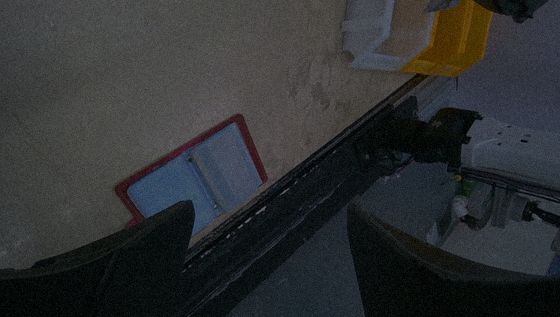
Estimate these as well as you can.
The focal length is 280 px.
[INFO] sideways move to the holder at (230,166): Left: 0.057 meters
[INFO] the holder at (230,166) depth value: 0.345 meters
